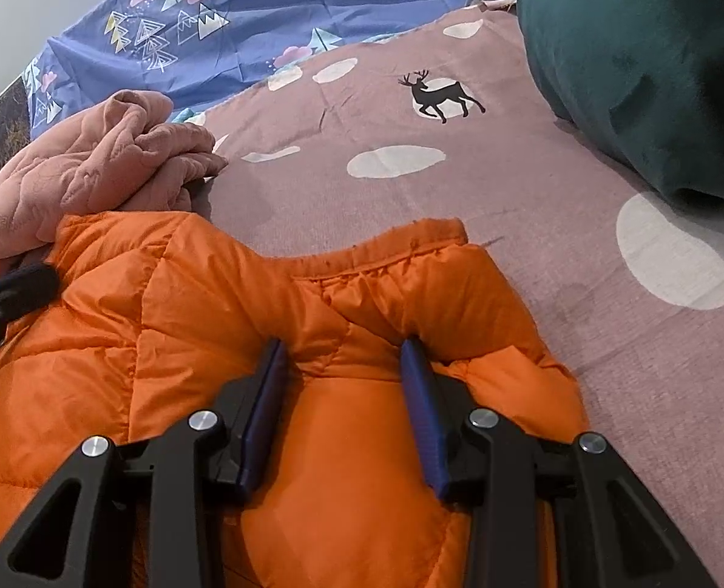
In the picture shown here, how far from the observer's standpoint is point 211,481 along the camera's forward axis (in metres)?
0.07

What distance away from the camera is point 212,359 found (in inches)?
4.23

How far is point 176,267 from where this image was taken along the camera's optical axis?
0.403ft

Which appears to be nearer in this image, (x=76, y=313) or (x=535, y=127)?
(x=76, y=313)

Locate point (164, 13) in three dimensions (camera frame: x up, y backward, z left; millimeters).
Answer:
(694, -635, 498)

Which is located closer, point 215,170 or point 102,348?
point 102,348

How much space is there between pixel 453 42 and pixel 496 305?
461 millimetres

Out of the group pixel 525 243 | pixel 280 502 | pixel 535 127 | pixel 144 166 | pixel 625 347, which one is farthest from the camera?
pixel 535 127

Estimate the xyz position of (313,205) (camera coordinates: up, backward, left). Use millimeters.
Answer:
(52, -215, 29)

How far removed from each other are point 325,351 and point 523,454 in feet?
0.22

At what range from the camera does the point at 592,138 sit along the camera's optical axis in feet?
0.60

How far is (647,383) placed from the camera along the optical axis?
92 mm

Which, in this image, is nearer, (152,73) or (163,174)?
(163,174)

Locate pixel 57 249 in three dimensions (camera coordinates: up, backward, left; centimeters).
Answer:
(1.9, -14.4, 15.7)

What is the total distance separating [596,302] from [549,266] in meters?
0.03

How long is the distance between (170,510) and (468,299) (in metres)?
0.09

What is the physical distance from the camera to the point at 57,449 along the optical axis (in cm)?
7.5

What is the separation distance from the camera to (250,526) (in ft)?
0.23

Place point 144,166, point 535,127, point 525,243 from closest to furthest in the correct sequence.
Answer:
1. point 525,243
2. point 144,166
3. point 535,127

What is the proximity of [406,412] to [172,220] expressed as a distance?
118 mm

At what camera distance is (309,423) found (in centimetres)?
9.8

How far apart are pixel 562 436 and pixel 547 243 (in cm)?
8.9

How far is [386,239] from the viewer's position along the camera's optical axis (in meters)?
0.12
